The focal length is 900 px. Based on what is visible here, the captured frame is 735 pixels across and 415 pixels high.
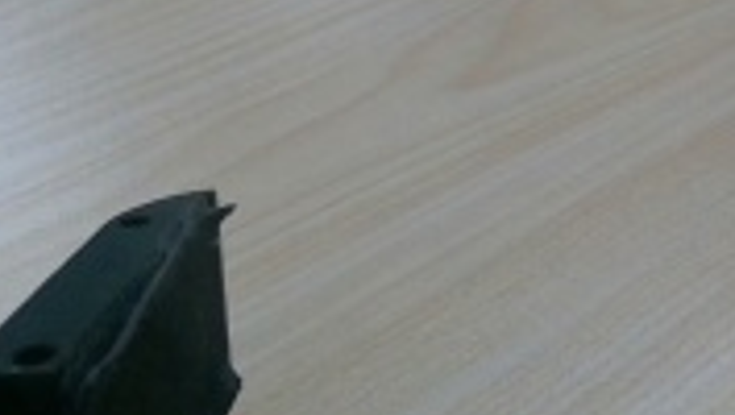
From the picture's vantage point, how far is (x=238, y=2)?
0.292 m

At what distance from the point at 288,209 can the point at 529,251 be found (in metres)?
0.057

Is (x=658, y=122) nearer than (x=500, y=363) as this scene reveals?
No

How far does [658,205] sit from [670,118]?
0.122 feet

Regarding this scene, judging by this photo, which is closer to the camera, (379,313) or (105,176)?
(379,313)

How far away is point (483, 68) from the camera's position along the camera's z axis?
0.845 ft

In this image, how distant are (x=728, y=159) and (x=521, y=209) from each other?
0.058 meters

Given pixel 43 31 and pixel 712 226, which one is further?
pixel 43 31

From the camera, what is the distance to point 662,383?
0.172 metres

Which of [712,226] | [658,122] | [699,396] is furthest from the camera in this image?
[658,122]

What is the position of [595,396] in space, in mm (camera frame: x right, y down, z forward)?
(44, 36, 170)

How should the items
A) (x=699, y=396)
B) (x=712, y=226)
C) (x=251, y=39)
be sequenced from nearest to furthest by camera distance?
(x=699, y=396) → (x=712, y=226) → (x=251, y=39)

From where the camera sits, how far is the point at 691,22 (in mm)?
271

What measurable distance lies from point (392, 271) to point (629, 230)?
56mm

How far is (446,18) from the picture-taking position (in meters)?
0.278

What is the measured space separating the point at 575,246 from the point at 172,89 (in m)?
0.122

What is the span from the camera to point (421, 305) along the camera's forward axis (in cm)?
19.1

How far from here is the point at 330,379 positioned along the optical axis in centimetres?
17.8

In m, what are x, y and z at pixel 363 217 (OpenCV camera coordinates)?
(0.000, 0.002, 0.212)

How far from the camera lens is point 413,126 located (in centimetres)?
23.8

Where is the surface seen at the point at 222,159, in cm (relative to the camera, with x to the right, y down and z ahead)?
(-3.6, -1.2, 23.2)

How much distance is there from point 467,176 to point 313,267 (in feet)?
0.152

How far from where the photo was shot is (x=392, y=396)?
0.174 metres
